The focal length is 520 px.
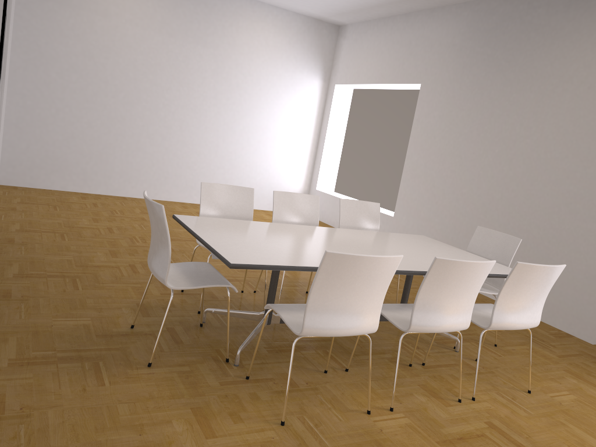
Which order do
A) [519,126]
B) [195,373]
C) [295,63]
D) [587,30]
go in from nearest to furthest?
[195,373], [587,30], [519,126], [295,63]

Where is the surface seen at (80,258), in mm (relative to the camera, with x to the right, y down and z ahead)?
(-1979, 418, 4684)

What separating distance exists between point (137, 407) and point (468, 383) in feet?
7.14

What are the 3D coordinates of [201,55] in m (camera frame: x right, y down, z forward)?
(-1.56, -2.53, 8.32)

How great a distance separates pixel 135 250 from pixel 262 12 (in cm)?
513

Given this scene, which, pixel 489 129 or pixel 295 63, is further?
pixel 295 63

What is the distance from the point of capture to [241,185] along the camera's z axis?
9.12m

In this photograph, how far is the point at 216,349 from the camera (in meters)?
3.33

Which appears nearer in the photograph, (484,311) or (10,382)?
(10,382)

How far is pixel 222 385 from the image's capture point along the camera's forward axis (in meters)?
2.88

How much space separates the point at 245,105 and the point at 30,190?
361 cm

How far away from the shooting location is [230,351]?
3.33 m

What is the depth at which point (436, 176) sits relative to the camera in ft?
22.5

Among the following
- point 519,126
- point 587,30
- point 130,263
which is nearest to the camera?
point 130,263

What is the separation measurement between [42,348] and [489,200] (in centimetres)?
494

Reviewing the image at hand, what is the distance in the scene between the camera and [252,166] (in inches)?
360

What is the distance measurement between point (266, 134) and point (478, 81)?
12.9 ft

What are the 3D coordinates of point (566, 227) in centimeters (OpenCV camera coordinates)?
(271, 15, 521)

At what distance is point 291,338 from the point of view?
373cm

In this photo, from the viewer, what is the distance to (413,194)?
7.24 metres

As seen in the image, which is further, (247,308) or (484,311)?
(247,308)

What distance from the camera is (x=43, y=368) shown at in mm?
2723

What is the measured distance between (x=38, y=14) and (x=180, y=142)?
2652 mm
